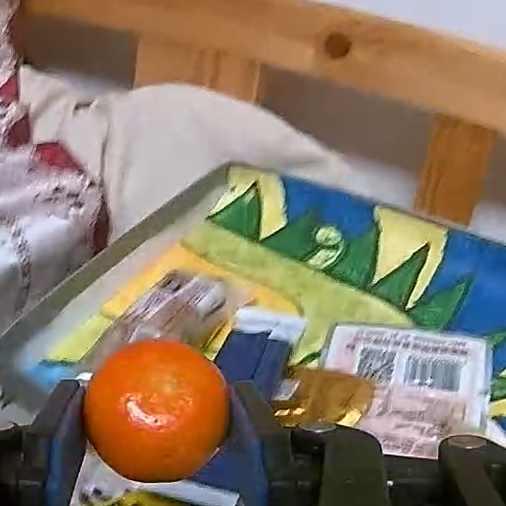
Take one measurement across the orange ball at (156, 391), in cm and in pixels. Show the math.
Physical size ≈ 3.0 cm
Opposite edges: (156, 340), (156, 481)
Apparent size = 481 - 340 = 141 px
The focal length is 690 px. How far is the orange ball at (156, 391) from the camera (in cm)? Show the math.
Distance from the camera = focal length × physical size / apparent size = 690 × 3.0 / 141 = 14.7 cm
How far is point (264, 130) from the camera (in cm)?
52.6
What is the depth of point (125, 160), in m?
0.51
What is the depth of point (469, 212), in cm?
47.0
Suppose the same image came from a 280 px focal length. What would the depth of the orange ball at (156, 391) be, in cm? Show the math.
Distance from the camera = focal length × physical size / apparent size = 280 × 3.0 / 141 = 6.0 cm
